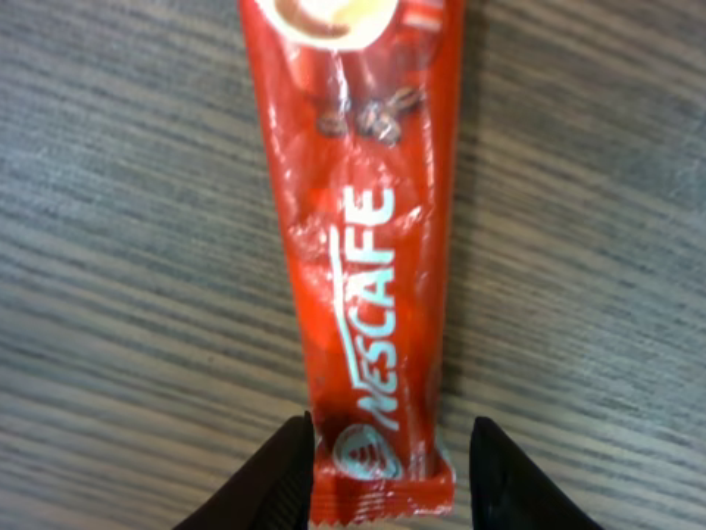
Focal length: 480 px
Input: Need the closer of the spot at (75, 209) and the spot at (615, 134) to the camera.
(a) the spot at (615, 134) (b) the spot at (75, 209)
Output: (a)
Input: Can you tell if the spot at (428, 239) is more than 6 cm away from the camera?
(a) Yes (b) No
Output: (a)
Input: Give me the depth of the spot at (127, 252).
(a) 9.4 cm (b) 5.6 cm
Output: (a)
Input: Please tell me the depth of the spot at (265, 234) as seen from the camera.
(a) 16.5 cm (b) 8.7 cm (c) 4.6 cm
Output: (b)
